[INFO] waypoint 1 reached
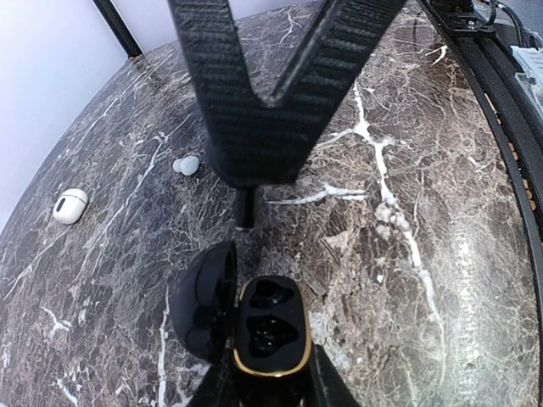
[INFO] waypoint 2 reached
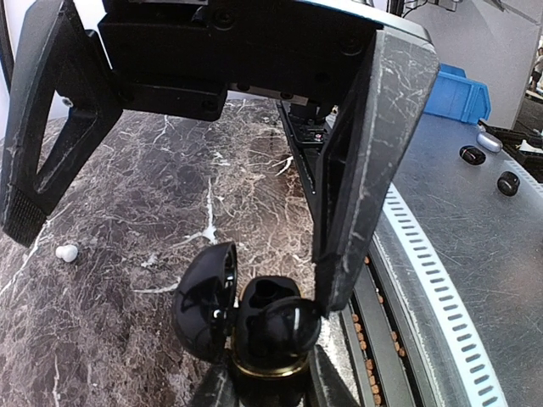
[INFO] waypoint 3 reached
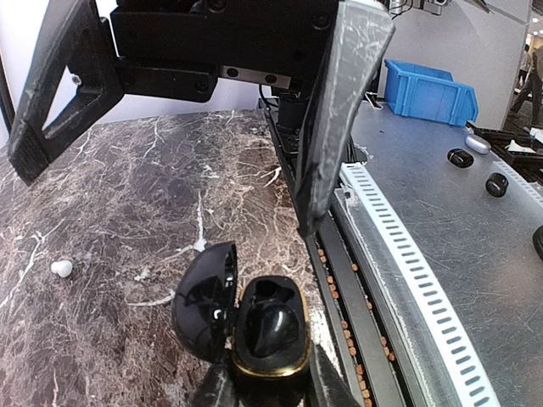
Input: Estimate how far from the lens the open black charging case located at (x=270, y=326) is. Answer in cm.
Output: 7.4
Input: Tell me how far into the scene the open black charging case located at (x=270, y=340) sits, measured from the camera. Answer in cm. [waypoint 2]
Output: 6.5
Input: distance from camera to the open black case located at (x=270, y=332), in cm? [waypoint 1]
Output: 8.1
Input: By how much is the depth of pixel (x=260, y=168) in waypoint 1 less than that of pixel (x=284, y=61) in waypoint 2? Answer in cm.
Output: 3.5
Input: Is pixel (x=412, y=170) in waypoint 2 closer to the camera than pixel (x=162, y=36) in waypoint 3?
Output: nope
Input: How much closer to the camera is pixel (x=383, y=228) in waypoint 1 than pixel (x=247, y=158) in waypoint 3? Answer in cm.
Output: 28.5
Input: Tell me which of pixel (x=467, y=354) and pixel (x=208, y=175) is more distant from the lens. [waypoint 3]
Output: pixel (x=208, y=175)
